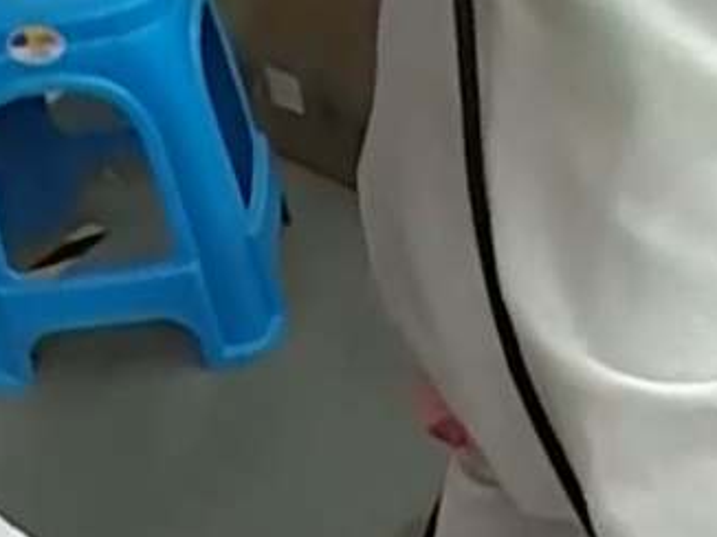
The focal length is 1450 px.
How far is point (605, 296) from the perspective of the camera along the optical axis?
13.28 inches

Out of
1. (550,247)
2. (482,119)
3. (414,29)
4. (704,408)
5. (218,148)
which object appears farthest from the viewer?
(218,148)

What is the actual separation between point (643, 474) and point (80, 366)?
144.4 cm

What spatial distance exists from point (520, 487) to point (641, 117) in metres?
0.26

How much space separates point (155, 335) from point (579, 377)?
4.621 ft

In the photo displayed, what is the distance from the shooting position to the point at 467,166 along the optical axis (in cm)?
42.2

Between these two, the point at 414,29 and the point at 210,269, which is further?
the point at 210,269

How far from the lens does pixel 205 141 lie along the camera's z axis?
1.63 metres

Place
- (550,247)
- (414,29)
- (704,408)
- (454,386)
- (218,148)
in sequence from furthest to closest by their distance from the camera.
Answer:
(218,148) > (454,386) > (414,29) > (550,247) > (704,408)

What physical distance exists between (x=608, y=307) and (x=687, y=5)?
7.2 centimetres

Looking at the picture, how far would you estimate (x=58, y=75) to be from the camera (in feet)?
5.21

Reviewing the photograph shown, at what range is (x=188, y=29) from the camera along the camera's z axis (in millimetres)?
1640

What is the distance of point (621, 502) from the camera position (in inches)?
13.35

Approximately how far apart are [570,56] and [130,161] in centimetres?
161.0

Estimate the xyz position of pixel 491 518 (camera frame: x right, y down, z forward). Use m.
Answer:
(0.059, 0.110, 0.637)

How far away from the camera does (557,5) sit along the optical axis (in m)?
0.34

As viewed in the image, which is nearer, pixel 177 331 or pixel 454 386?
pixel 454 386

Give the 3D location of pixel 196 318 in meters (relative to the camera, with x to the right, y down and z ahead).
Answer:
(-0.185, 0.057, 1.707)

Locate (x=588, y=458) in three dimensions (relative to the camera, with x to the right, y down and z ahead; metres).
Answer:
(0.055, 0.046, 0.345)

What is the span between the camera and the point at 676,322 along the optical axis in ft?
1.05

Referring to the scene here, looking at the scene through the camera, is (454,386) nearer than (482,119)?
No

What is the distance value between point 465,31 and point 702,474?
0.14 m

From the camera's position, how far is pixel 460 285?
1.569 ft
